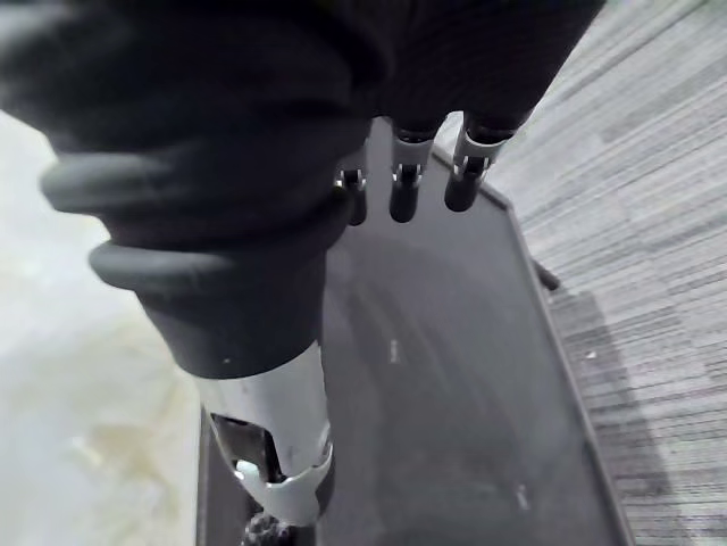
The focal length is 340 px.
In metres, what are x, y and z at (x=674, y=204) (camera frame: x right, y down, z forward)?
(0.507, -0.130, 0.539)

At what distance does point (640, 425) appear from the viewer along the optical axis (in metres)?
0.525

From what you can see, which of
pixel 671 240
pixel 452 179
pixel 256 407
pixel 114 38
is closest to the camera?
pixel 114 38

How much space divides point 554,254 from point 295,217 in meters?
0.733

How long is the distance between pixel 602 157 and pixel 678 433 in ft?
1.547

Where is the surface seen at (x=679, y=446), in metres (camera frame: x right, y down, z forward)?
(0.467, 0.231, 0.483)

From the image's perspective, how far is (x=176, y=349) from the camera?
63 millimetres

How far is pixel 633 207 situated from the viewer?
580 millimetres

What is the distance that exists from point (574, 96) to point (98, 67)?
0.874 metres

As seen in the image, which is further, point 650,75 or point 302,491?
point 650,75

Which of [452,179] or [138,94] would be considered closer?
[138,94]

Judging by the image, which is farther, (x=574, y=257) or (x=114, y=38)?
(x=574, y=257)

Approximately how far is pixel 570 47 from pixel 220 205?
69 millimetres

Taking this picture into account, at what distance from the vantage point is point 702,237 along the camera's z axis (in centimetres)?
50.6

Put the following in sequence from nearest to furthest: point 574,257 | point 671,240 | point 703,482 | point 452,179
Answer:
point 452,179
point 703,482
point 671,240
point 574,257

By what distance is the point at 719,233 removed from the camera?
491mm

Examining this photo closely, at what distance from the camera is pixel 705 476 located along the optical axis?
17.87 inches

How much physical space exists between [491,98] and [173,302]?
0.070 m

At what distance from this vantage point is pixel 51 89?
38 millimetres

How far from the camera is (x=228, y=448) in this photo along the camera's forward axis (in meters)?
0.071

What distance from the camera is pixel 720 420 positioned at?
0.455 metres

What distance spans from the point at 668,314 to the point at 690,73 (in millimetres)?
398

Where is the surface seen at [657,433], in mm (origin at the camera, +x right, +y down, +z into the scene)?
(453, 222, 507)
